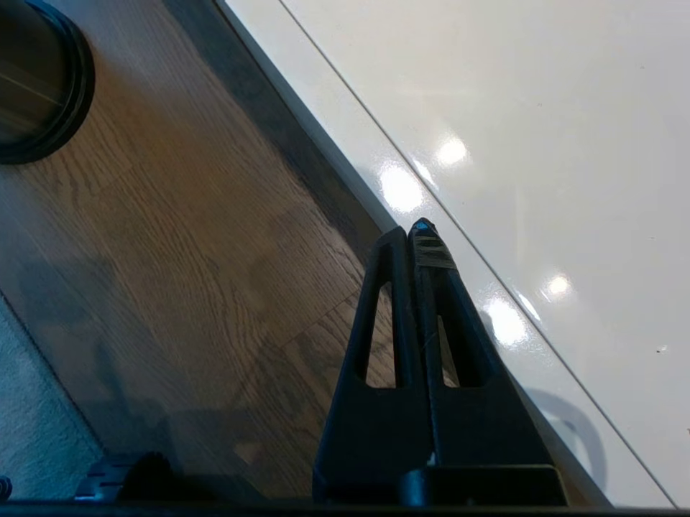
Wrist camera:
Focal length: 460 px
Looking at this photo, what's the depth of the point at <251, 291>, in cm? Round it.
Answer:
Approx. 60 centimeters
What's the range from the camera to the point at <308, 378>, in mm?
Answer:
Approx. 592 millimeters
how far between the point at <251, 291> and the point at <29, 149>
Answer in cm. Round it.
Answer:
Approx. 36 centimeters
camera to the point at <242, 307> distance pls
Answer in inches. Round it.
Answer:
Approx. 24 inches
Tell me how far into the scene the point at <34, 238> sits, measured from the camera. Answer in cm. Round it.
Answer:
Approx. 64 centimeters
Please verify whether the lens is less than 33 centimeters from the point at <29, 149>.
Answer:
No
